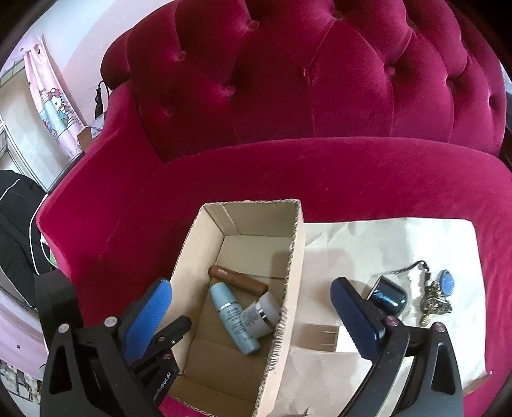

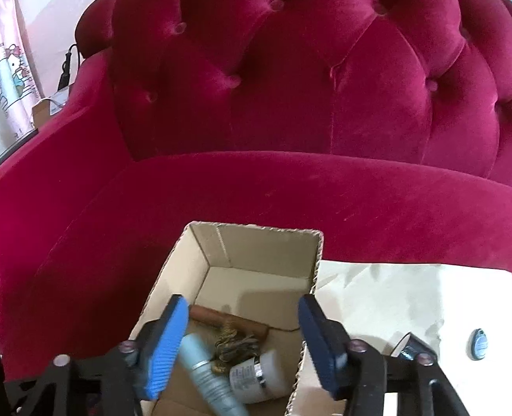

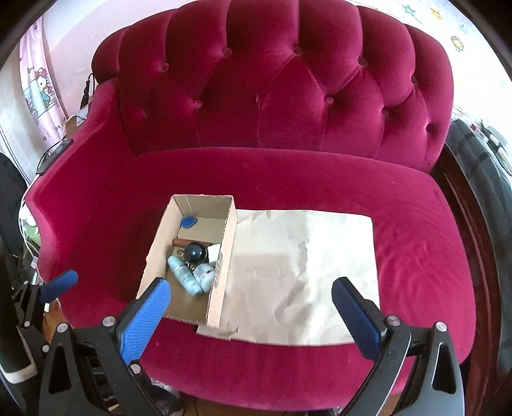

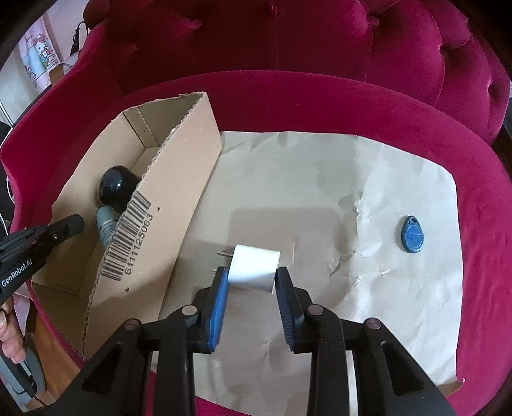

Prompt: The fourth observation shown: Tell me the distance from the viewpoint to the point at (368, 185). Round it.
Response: ~0.15 meters.

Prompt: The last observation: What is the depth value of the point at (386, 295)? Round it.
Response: ~0.12 meters.

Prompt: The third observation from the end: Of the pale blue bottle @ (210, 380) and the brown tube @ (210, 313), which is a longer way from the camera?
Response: The brown tube.

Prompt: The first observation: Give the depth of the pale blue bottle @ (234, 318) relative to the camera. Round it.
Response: ~0.18 meters.

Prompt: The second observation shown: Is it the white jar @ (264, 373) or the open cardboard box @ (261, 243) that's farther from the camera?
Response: The open cardboard box.

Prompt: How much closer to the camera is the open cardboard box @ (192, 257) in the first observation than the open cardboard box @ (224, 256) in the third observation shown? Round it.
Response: 0.09 meters.

